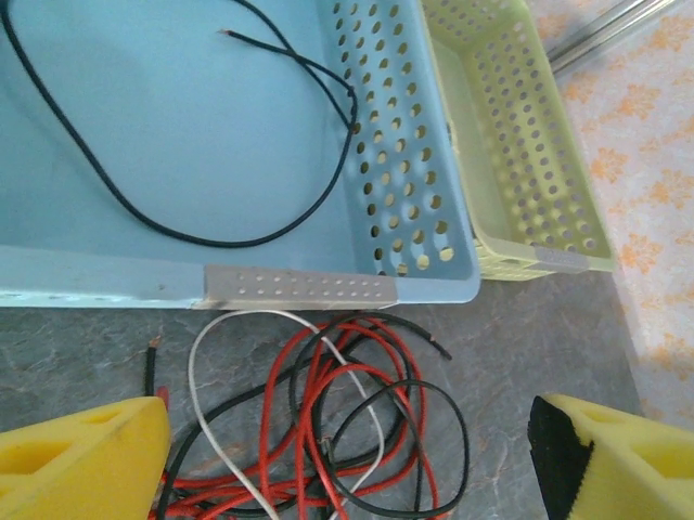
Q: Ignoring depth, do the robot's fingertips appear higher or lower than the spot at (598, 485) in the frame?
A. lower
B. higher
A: B
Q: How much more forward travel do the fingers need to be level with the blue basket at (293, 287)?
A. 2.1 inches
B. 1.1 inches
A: A
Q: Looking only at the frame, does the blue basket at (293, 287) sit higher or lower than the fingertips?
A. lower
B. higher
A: B
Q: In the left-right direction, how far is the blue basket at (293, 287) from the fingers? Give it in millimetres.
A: Left: 18 millimetres.
